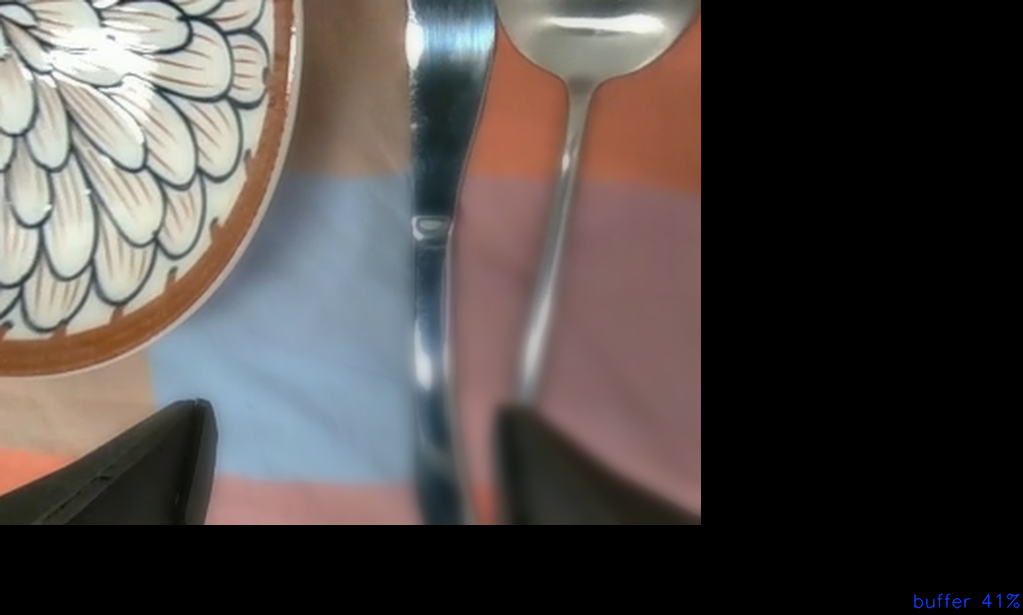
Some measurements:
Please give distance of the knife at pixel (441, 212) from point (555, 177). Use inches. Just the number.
1.3
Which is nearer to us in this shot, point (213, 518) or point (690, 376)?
point (690, 376)
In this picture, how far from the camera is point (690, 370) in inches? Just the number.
7.9
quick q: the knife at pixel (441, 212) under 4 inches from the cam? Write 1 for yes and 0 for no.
0
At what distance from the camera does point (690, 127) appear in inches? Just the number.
7.4
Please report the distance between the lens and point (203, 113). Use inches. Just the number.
8.6
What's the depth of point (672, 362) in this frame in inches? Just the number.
7.9
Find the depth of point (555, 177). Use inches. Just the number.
8.0
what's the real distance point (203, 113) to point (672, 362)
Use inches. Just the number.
5.7
